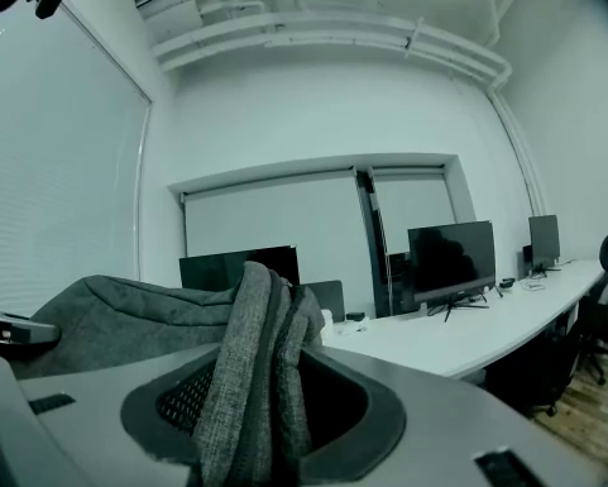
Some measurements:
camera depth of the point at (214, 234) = 1.22 m.
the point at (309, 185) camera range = 1.30 m.
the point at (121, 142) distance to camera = 0.69 m.
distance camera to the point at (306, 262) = 1.23 m.
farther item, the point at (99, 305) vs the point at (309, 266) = The point at (309, 266).
